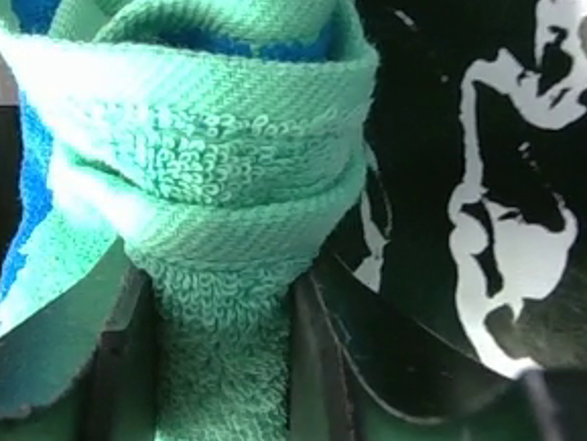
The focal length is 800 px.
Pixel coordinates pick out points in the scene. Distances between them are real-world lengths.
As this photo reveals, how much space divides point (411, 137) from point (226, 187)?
0.048 m

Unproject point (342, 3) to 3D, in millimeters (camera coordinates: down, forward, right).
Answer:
(-32, 116, 7)

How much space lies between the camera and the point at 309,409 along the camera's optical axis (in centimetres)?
9.6

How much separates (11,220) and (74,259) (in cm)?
9.4

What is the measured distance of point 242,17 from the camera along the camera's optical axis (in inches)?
4.18

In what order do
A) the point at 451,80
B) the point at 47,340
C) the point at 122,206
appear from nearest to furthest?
the point at 47,340 < the point at 122,206 < the point at 451,80

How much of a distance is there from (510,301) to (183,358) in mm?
57

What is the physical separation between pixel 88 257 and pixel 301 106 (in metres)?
0.049

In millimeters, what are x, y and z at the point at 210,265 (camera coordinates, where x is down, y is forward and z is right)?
(6, 112, -12)

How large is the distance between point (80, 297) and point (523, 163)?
0.233 feet

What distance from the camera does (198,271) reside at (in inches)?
4.45

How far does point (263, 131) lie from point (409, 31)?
0.150ft

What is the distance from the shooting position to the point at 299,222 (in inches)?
4.39

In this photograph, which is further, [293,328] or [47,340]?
[293,328]

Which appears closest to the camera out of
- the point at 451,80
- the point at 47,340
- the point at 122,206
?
the point at 47,340

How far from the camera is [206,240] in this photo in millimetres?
108

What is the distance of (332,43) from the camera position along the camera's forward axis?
0.381 ft

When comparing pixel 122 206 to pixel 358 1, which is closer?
pixel 122 206

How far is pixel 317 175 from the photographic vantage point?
0.110 metres

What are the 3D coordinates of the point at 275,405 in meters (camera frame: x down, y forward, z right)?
(0.029, 0.128, -0.003)

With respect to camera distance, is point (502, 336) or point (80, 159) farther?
point (502, 336)

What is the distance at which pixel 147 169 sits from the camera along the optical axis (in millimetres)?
105

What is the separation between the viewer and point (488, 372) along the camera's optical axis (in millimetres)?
82
